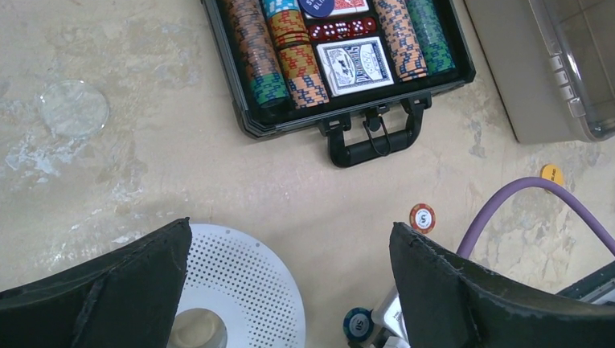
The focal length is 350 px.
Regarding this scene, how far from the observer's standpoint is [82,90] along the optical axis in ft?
1.12

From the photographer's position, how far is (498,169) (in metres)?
0.52

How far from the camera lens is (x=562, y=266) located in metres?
0.54

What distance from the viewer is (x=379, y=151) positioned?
1.408 ft

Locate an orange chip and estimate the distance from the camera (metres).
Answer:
(422,217), 0.460 metres

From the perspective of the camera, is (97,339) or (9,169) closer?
(97,339)

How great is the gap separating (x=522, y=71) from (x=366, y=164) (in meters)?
0.26

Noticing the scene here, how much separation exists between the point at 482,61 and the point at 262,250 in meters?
0.45

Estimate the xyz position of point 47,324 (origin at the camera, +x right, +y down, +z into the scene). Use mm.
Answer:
(-49, 28, 65)

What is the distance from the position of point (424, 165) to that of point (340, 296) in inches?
8.21

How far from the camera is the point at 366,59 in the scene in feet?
1.41

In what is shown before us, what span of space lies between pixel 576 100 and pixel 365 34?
10.82 inches

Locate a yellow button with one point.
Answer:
(552, 174)

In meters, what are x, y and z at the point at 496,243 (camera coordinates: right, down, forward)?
(0.276, 0.102, 0.500)

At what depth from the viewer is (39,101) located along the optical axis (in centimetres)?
33.0

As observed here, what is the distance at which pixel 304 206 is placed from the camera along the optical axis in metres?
0.41

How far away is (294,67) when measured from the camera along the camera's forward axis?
37.9 cm

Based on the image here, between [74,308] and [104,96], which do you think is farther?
[104,96]
